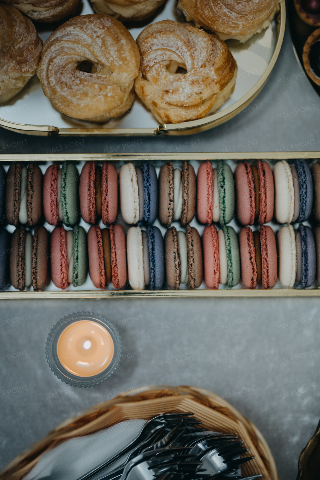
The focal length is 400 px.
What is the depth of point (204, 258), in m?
0.301
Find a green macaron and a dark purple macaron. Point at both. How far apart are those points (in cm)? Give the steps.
Green macaron: at (70, 194), depth ~ 29.0 cm
Dark purple macaron: at (305, 257), depth ~ 29.8 cm
Gap across the image ~ 17.8 cm
Depth gap = 29.8 - 29.0 = 0.8 cm
Distance = sqrt(gap across the image**2 + depth gap**2) = sqrt(17.8**2 + 0.8**2) = 17.8 cm
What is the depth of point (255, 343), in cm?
33.1
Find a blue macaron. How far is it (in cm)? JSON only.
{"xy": [156, 258], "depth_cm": 29.4}
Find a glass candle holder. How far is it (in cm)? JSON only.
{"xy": [83, 349], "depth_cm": 30.7}
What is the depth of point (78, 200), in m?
0.300
